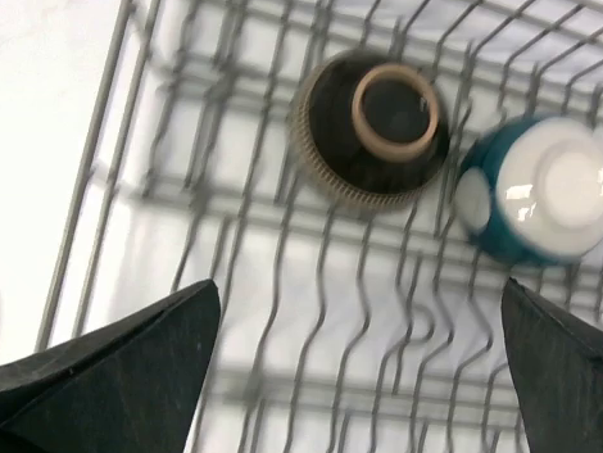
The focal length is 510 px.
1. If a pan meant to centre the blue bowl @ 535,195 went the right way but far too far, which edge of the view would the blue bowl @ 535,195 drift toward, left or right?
left
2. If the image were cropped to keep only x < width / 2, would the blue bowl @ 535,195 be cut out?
yes
